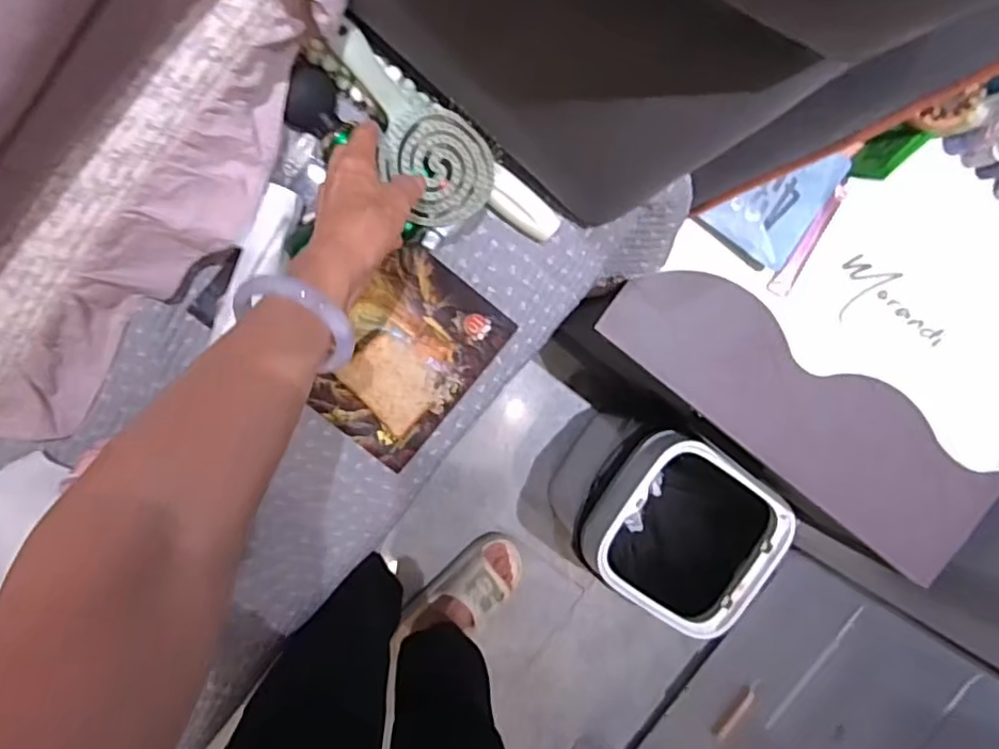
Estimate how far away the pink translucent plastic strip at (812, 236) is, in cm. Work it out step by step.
Endpoints: (842, 185), (774, 295)
True size ≈ 13.5 cm
Size in pixels = √((842 − 774)² + (295 − 185)²) = 129 px
Focal length ≈ 670 px
Depth = focal length × true size ÷ size in pixels = 670 × 13.5 ÷ 129 = 70.1 cm
